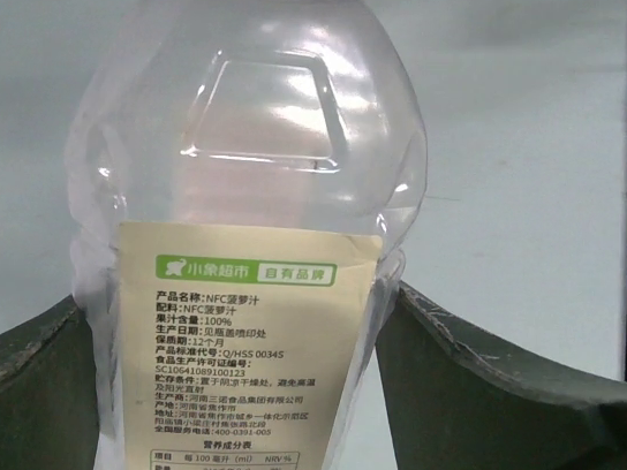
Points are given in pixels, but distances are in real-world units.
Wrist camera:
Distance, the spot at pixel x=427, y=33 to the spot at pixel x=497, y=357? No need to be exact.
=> 35 cm.
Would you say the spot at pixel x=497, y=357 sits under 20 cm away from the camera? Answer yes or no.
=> Yes.
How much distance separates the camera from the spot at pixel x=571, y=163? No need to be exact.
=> 34 cm.
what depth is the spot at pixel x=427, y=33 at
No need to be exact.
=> 39 cm.
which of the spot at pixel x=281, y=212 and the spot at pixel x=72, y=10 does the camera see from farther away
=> The spot at pixel x=72, y=10.
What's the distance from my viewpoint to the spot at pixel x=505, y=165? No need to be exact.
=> 35 cm.
